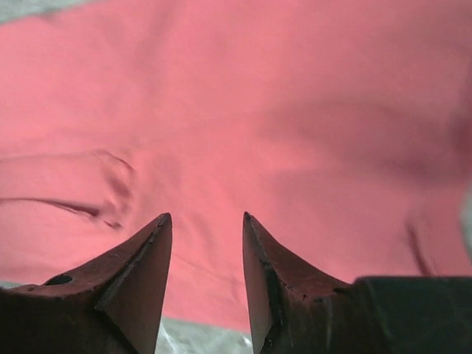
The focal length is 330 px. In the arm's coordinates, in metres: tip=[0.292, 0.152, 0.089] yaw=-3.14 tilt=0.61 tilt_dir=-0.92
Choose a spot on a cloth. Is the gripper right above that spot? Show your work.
Cloth: at (311, 108)
Where the gripper would land: (254, 170)
Offset right in the image ≈ 0.032 m
Offset up in the image ≈ 0.042 m
Image right, in the arm's axes = (cos(yaw), sin(yaw)) = (cos(-3.14), sin(-3.14)) = (-1.000, -0.002)
Image up, in the arm's axes = (-sin(yaw), cos(yaw)) = (0.002, -1.000)
Move = offset right × image right + offset up × image up = 0.032 × (-1.000, -0.002) + 0.042 × (0.002, -1.000) = (-0.032, -0.042) m
New position = tip + move = (0.292, 0.152) + (-0.032, -0.042) = (0.260, 0.110) m
Length of the move = √((-0.032)² + (-0.042)²) = 0.053 m
Lined up (within 0.02 m)? 0.053 ≥ 0.02, so no
